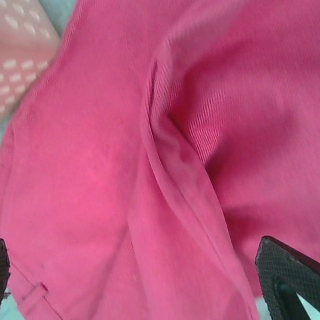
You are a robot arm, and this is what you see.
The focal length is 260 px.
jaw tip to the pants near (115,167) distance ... 124mm
